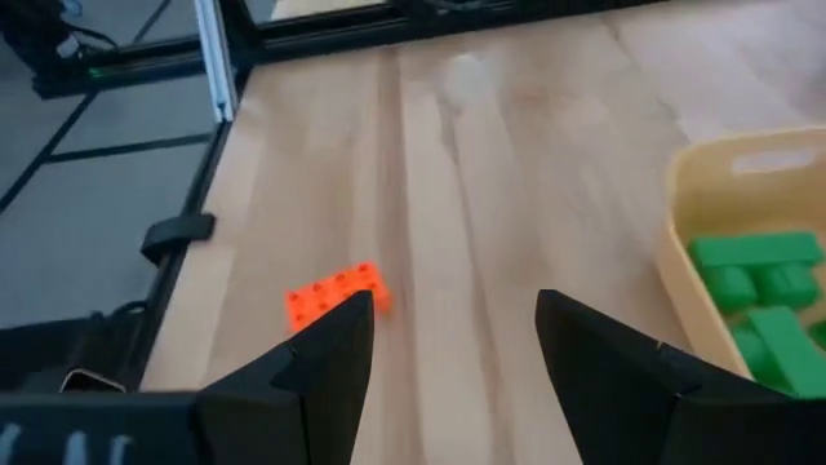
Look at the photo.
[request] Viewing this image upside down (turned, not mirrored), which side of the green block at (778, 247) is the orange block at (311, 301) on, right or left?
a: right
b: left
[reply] a
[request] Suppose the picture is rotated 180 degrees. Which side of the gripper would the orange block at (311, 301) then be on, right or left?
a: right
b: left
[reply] a
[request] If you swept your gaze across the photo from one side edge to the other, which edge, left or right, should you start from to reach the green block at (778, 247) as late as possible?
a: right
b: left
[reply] b
